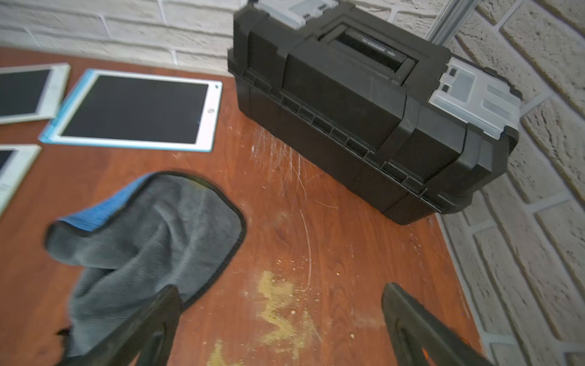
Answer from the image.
From the wrist cam's viewpoint, getting the tool on the black toolbox at <397, 116> means going up.
In the photo, the black toolbox at <397, 116> is found to the right of the gripper.
The sideways correction needed to align the end effector with the blue cloth at <92, 217> is 10.3 in left.
Along the gripper's pointing direction, the black toolbox at <397, 116> lies ahead of the fingertips by 6.9 in.
